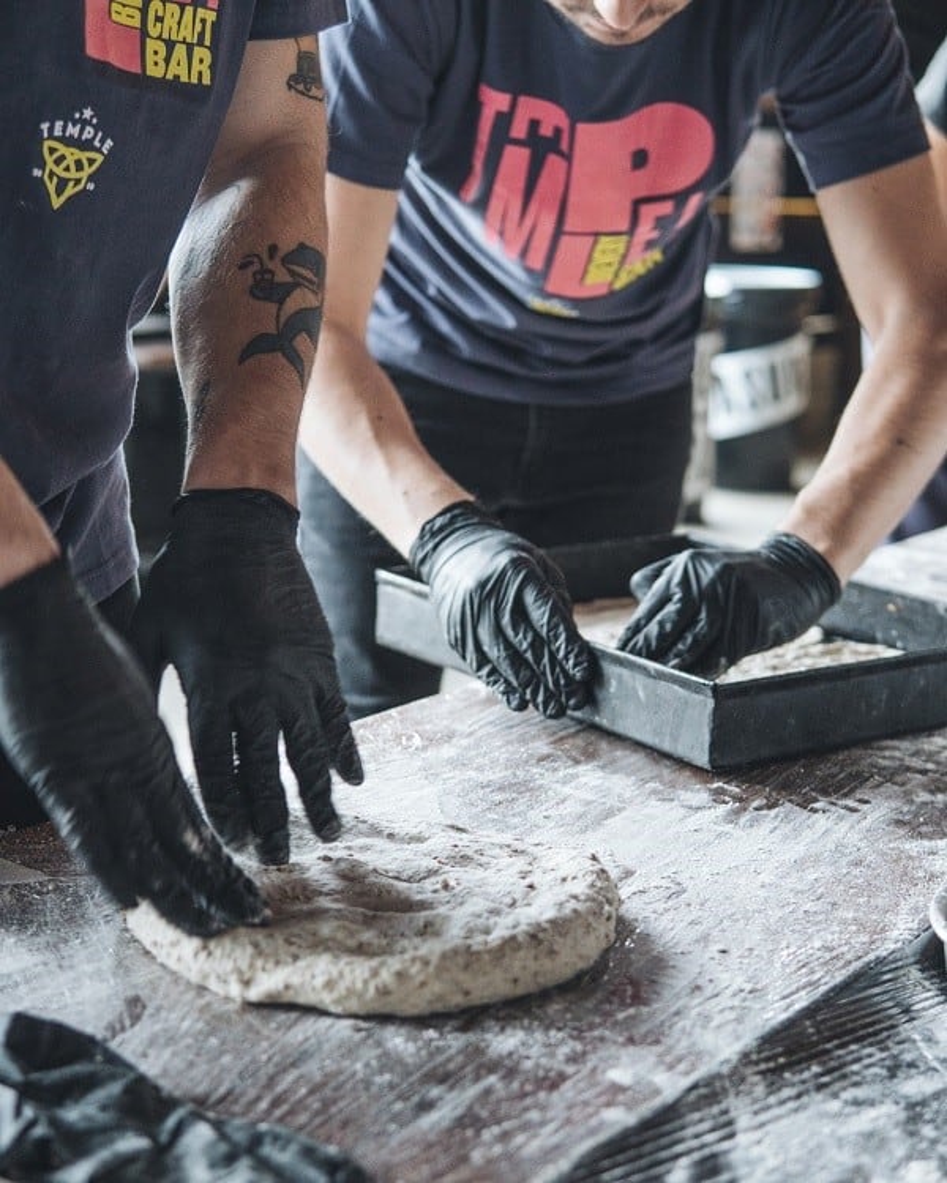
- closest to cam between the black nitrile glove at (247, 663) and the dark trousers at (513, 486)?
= black nitrile glove
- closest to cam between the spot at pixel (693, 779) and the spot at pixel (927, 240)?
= spot at pixel (693, 779)
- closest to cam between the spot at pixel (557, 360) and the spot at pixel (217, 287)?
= spot at pixel (217, 287)
